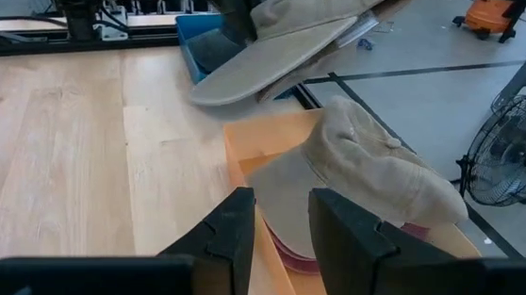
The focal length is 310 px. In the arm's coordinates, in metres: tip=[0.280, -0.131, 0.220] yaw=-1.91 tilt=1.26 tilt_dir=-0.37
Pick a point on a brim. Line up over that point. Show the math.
Brim: at (274, 56)
Going straight down, the gripper lands: below the picture
Offset right in the picture: about 0.007 m
Offset up in the picture: about 0.160 m
Picture right, in the arm's axes = (cos(yaw), sin(yaw)) = (cos(-1.91), sin(-1.91)) = (-0.333, -0.943)
Picture up, in the arm's axes = (-sin(yaw), cos(yaw)) = (0.943, -0.333)
Move = offset right * picture right + offset up * picture up = 0.007 * (-0.333, -0.943) + 0.160 * (0.943, -0.333) = (0.149, -0.060) m
Target = tip + move = (0.280, -0.131) + (0.149, -0.060) = (0.429, -0.191) m
Length of the move = sqrt(0.149^2 + (-0.060)^2) = 0.161 m
Lined up already (within 0.02 m)? 0.161 >= 0.02, so no
